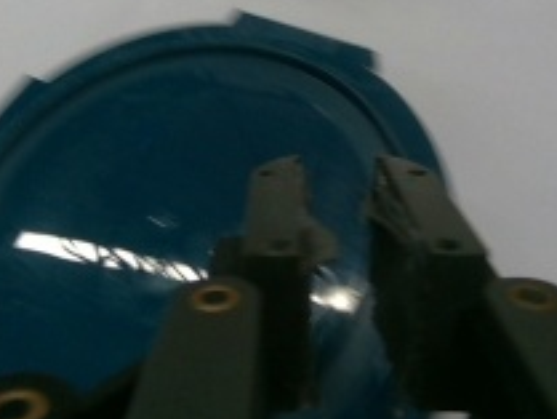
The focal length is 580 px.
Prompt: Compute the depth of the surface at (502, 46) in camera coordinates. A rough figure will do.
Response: around 254 millimetres

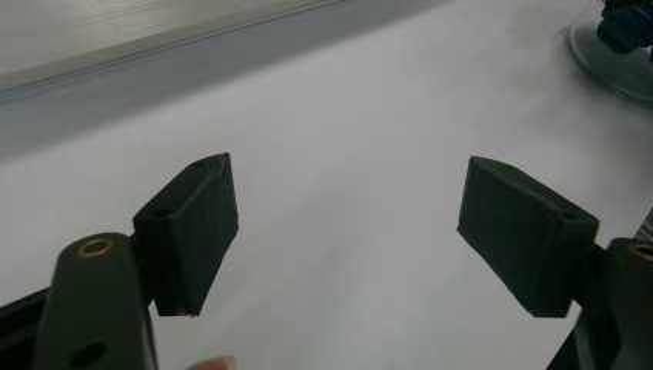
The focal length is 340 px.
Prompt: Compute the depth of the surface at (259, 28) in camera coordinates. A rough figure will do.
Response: around 264 millimetres

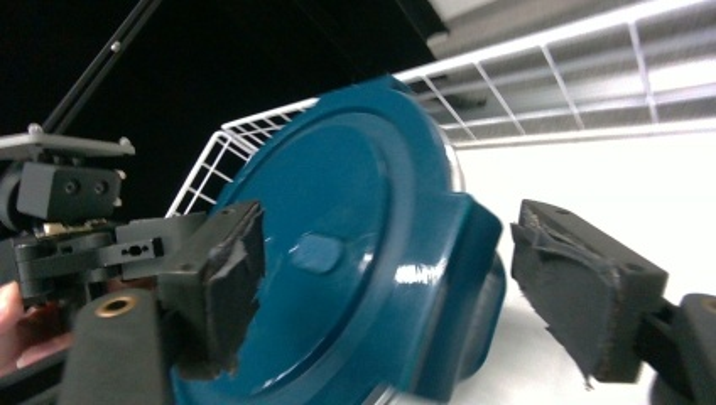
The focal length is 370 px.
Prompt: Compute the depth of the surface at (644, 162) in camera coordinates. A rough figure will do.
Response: around 301 millimetres

